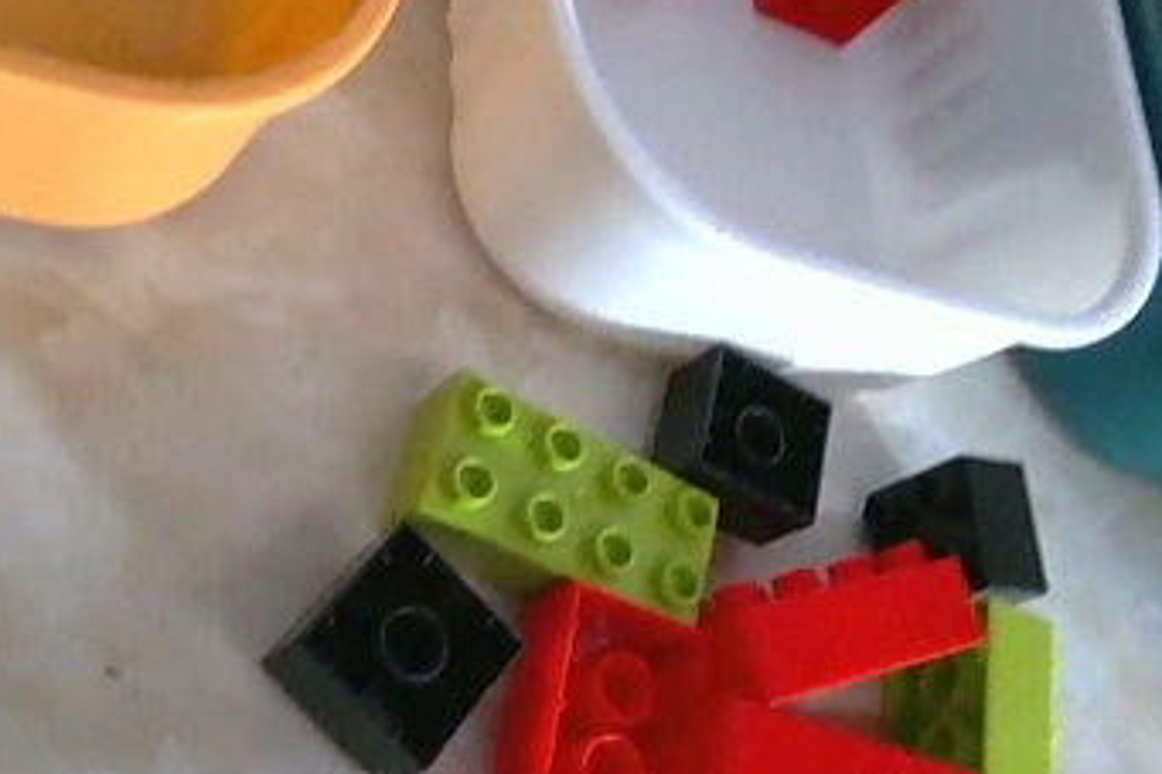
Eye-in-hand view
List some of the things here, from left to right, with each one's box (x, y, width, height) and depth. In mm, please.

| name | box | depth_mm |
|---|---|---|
| lime green toy brick | [392, 372, 327, 249] | 260 |
| black toy brick | [651, 348, 180, 198] | 285 |
| red toy brick | [705, 542, 276, 160] | 262 |
| black toy brick | [862, 457, 184, 147] | 294 |

